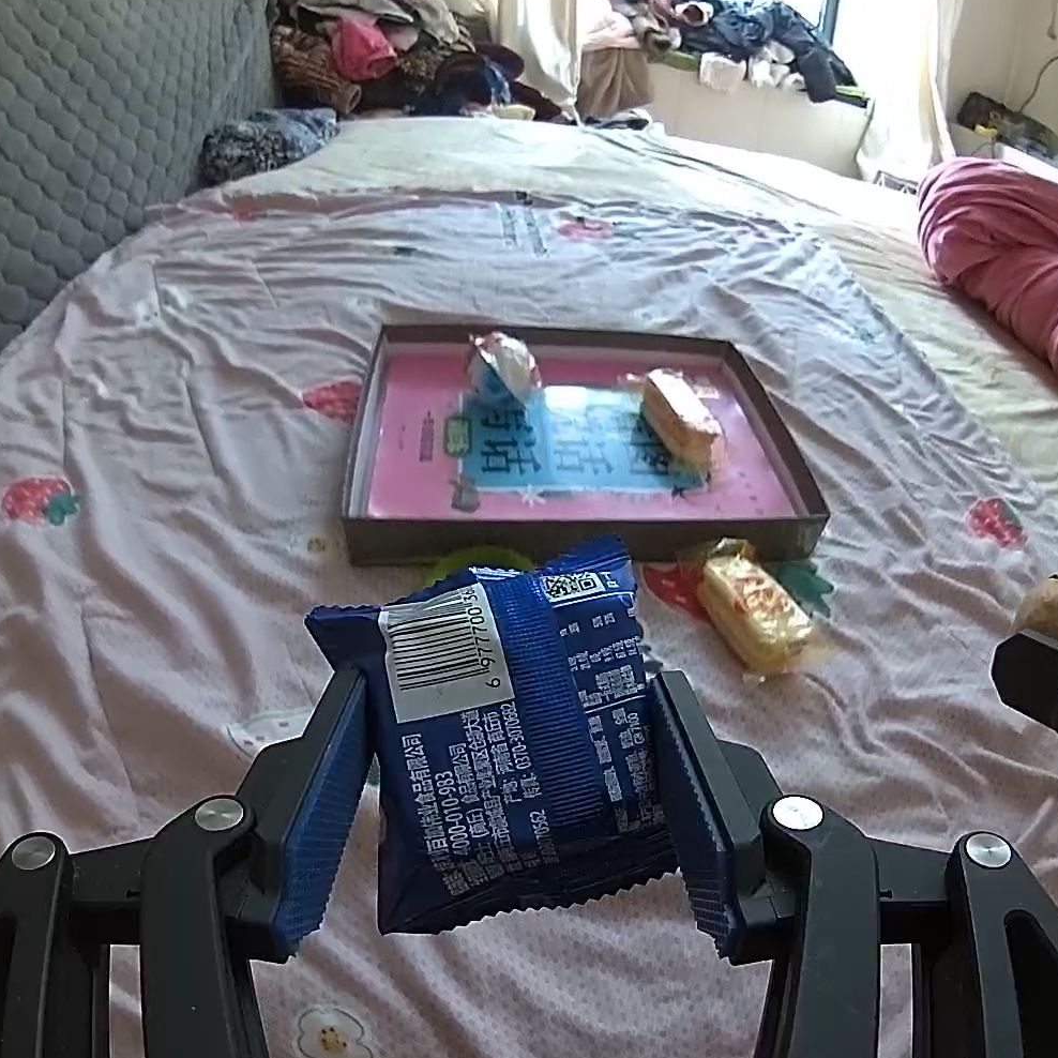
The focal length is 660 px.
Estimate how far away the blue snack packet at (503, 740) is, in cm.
12.0
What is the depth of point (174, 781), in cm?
25.9
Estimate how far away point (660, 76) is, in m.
2.33
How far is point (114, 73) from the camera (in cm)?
73.3
